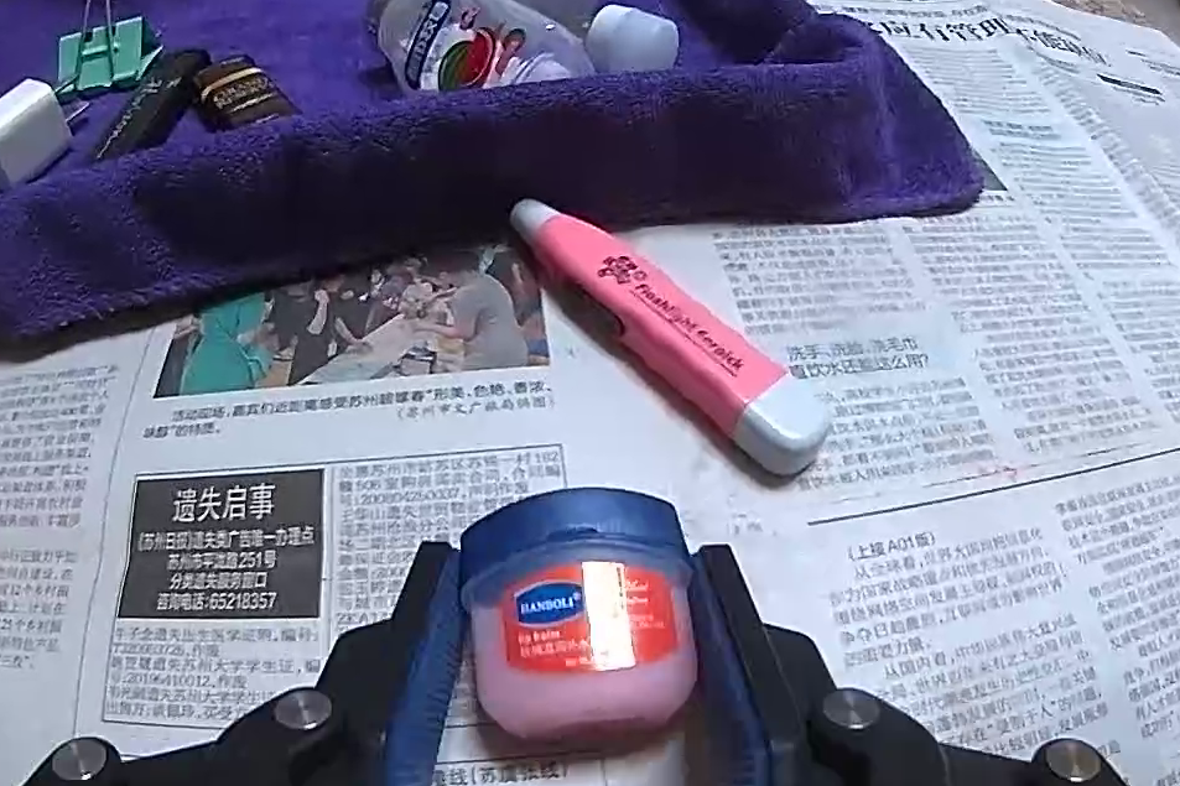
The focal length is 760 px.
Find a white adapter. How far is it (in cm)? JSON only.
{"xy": [16, 130], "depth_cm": 18.5}
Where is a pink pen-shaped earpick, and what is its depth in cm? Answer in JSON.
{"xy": [668, 329], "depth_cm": 14.9}
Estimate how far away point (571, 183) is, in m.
0.173
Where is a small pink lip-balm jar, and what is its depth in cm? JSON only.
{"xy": [578, 633], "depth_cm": 10.4}
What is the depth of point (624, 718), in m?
0.101
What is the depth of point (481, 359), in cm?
15.8
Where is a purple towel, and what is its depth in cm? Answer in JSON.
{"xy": [364, 206], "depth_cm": 16.4}
